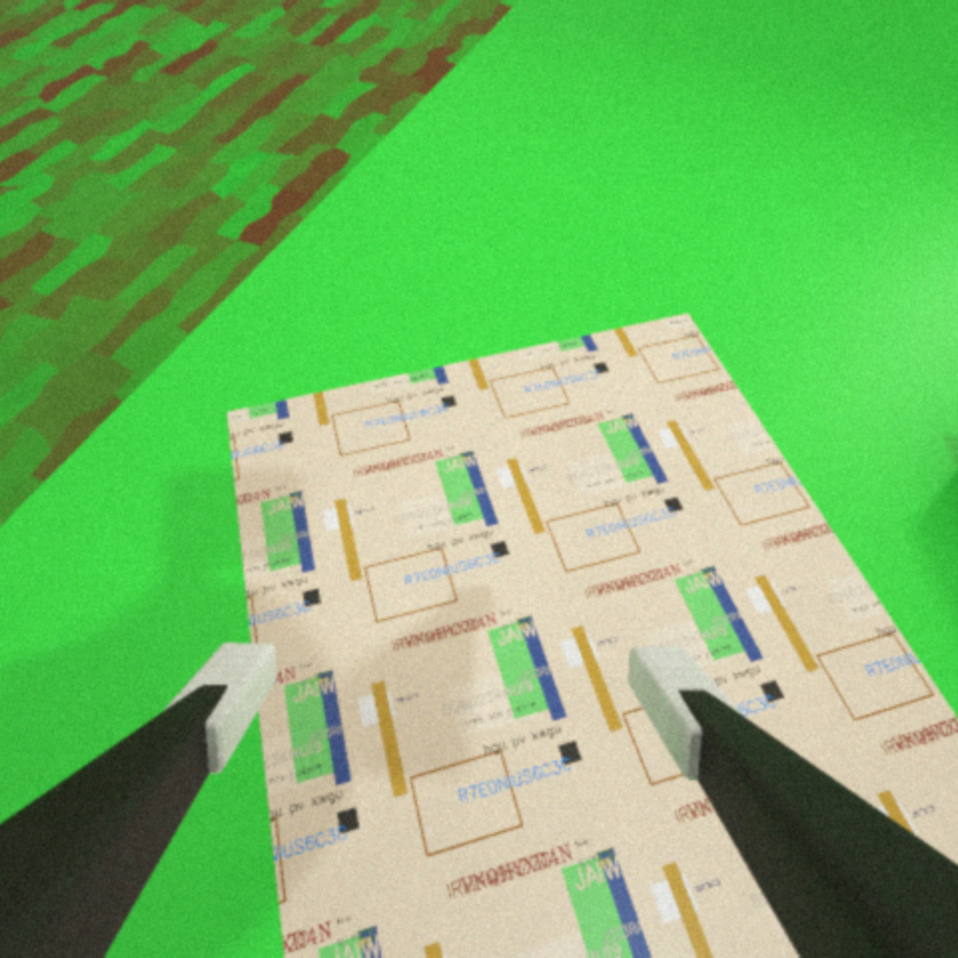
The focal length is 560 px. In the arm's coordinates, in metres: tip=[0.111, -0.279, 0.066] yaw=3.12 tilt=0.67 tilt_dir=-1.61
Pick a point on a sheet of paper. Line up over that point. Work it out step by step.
Sheet of paper: at (509, 633)
Spot straight below the gripper: (446, 716)
Gap right in the picture ≈ 0.021 m
Gap up in the picture ≈ 0.025 m
Picture right, in the arm's axes = (cos(yaw), sin(yaw)) = (cos(3.12), sin(3.12)) = (-1.000, 0.022)
Picture up, in the arm's axes = (-sin(yaw), cos(yaw)) = (-0.022, -1.000)
Move = gap right × picture right + gap up × picture up = 0.021 × (-1.000, 0.022) + 0.025 × (-0.022, -1.000) = (-0.022, -0.025) m
Target = tip + move = (0.111, -0.279) + (-0.022, -0.025) = (0.089, -0.304) m
Length of the move = √((-0.022)² + (-0.025)²) = 0.033 m
Lined up before moving (within 0.02 m)? 0.033 ≥ 0.02, so no
